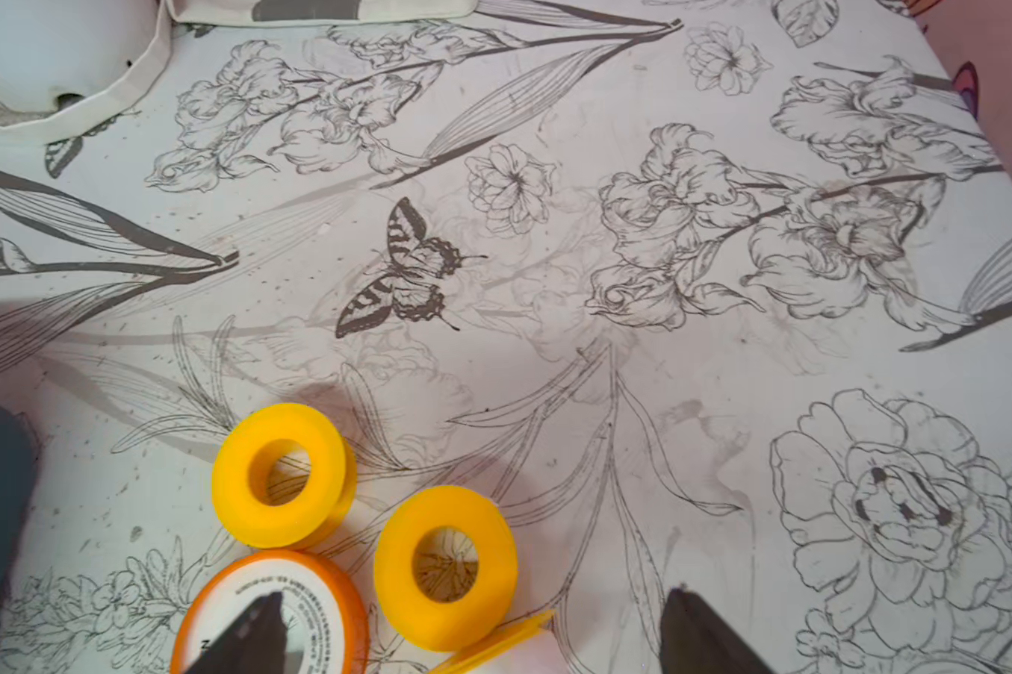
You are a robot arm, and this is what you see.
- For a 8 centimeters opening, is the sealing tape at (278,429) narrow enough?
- yes
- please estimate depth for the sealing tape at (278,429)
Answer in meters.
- Depth: 0.228 meters.
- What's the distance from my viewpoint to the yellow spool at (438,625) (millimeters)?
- It's 195 millimeters away.
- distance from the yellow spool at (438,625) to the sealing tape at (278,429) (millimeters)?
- It's about 104 millimeters.
